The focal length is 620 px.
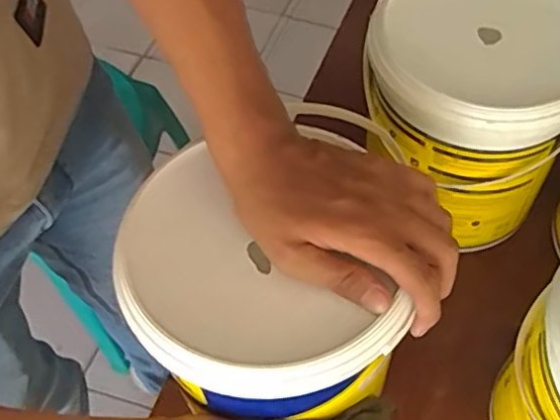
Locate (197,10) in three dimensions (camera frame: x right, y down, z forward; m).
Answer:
(-0.043, -0.108, 0.353)

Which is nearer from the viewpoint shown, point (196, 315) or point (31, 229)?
point (196, 315)

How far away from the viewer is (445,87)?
43.7 centimetres

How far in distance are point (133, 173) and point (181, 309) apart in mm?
336

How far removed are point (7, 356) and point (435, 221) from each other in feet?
1.215

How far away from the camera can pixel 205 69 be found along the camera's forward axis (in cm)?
36.3

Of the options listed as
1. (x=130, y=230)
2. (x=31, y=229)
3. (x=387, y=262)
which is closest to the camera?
(x=387, y=262)

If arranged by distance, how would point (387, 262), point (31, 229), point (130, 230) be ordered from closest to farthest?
point (387, 262) → point (130, 230) → point (31, 229)

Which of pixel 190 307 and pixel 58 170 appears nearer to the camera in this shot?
pixel 190 307

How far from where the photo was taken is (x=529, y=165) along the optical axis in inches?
18.89

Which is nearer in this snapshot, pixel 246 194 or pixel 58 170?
pixel 246 194

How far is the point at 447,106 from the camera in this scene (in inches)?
17.10

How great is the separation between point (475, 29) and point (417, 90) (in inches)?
3.48

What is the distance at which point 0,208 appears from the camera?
0.464 metres

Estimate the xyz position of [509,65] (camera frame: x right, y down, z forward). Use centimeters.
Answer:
(17.6, -11.0, 46.0)

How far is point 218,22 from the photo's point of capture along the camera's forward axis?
13.90 inches

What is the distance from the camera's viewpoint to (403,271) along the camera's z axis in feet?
1.116

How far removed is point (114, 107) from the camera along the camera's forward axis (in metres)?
0.632

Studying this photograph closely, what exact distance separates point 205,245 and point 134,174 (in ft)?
1.003

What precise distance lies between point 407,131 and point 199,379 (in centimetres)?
25.3

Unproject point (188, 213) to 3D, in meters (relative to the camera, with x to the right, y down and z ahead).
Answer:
(-0.055, 0.003, 0.396)

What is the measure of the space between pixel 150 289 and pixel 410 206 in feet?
0.514

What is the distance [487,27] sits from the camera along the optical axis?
48.0 centimetres
